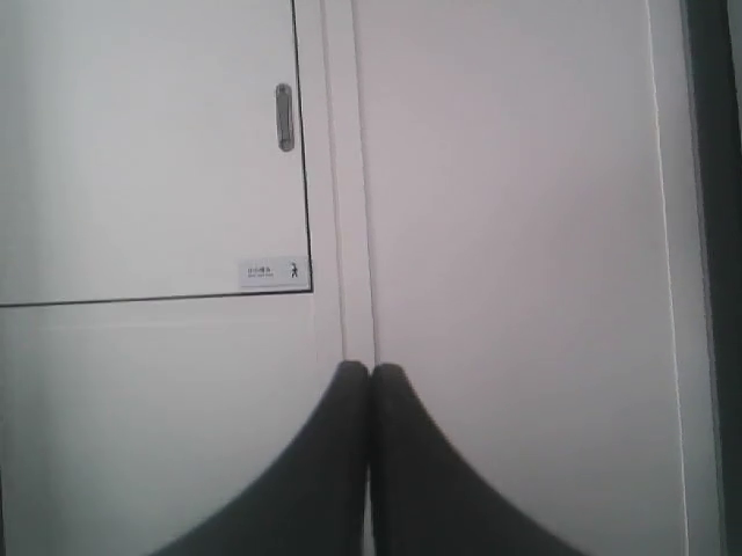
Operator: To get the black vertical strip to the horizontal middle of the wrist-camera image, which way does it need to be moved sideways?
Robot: left
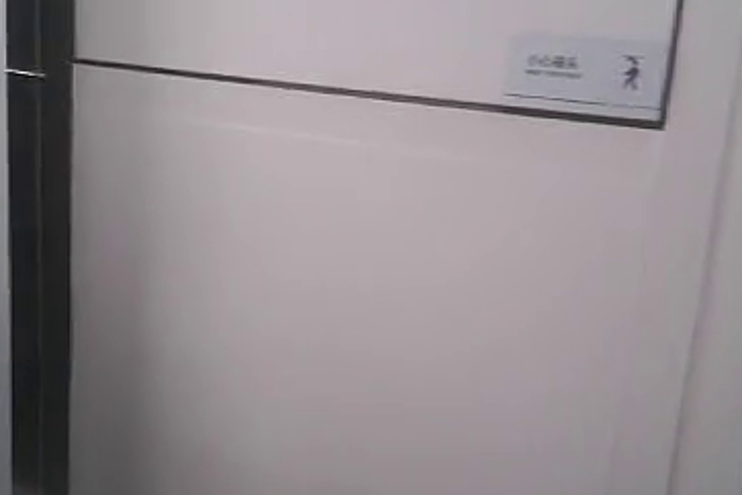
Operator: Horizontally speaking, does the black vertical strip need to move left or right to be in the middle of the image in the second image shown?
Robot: right
